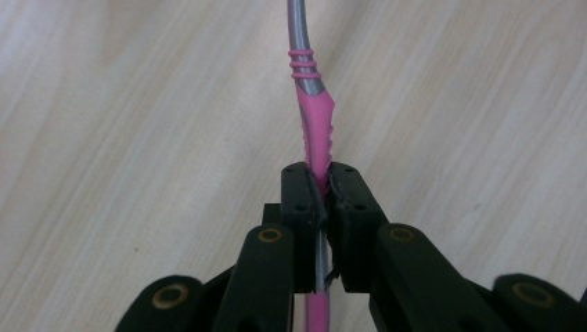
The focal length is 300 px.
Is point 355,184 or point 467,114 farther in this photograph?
point 467,114

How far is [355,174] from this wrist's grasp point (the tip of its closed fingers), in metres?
0.022

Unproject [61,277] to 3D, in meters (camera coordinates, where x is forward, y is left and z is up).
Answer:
(0.141, 0.110, -0.053)

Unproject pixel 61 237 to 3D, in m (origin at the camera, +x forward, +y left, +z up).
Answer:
(0.142, 0.111, -0.034)

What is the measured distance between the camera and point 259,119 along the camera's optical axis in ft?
0.463

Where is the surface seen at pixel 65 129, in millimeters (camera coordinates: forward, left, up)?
(144, 110, 18)

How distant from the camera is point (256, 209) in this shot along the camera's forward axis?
140 mm

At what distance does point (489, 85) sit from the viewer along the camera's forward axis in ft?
0.456

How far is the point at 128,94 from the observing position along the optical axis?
0.143m

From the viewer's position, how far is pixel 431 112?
0.457 ft

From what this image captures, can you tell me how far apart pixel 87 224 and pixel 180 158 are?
0.055 metres

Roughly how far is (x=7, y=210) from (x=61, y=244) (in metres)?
0.031

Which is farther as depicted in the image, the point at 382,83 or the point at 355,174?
the point at 382,83

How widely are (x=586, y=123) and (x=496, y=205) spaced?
56 millimetres

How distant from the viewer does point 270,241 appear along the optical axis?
0.225ft

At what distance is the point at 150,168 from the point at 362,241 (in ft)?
0.357

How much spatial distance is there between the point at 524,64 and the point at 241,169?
140 mm

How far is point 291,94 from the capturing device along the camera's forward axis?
14.1 centimetres

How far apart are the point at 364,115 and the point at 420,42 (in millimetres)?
44

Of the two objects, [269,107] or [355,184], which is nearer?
[355,184]

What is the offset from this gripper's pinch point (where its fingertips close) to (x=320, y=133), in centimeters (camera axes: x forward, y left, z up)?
(-1.9, 0.1, 1.8)

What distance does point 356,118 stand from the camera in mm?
140

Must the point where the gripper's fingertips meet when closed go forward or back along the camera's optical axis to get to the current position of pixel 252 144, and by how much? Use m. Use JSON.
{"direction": "forward", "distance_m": 0.027}

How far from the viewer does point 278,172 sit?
140 mm

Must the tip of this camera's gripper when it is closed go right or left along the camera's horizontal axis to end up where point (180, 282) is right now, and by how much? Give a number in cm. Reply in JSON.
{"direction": "left", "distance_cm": 3.2}
